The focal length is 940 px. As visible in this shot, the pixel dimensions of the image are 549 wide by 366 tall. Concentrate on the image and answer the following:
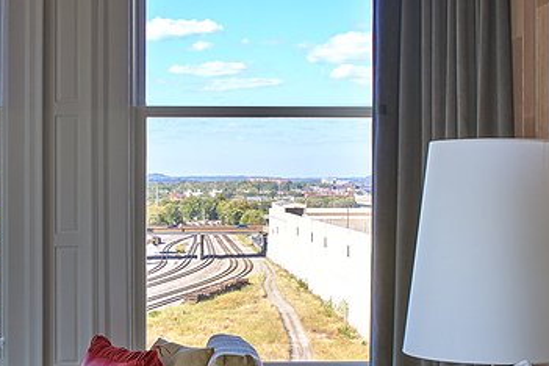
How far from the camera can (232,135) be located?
156 inches

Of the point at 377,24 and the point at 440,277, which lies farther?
the point at 377,24

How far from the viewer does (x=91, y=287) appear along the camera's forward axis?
3797mm

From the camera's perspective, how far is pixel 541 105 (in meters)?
3.15

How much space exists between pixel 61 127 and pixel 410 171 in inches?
55.2

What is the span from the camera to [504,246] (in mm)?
2329

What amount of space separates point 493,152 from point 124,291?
1930mm

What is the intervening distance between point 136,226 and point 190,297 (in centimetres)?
38

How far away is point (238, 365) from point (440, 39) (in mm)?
1498

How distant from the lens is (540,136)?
3.17 meters

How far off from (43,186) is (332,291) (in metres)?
1.27

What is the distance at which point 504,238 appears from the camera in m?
2.33

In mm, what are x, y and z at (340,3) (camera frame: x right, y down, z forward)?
(271, -747, 3982)

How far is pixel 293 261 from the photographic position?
398 centimetres

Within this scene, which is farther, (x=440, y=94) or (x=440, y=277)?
(x=440, y=94)

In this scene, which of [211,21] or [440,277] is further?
[211,21]

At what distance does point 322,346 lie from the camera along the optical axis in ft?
12.9

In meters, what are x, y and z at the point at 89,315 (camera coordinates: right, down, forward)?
(-0.75, 0.54, 3.80)

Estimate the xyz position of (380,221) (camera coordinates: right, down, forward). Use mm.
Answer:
(408, 148, 3682)

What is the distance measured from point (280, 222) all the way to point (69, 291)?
92 centimetres

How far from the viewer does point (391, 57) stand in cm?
370
